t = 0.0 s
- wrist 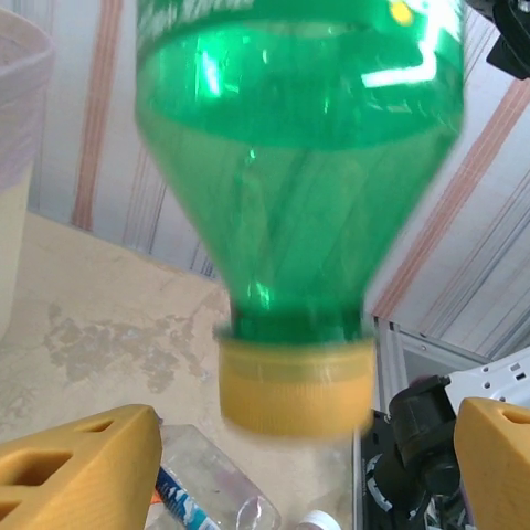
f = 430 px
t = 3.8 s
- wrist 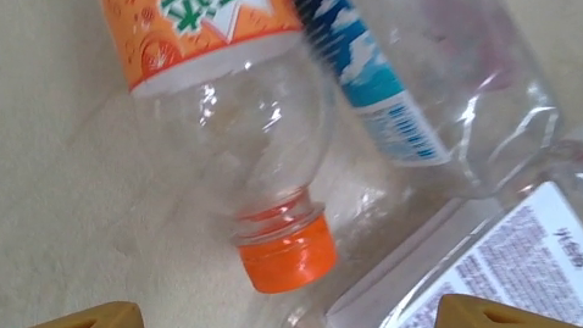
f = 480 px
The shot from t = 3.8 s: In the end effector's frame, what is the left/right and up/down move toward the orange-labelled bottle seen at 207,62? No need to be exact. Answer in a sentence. That's 21 mm to the left and 35 mm up.
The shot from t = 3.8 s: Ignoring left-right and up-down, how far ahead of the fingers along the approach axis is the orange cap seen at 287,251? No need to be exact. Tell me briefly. Roughly 45 mm.
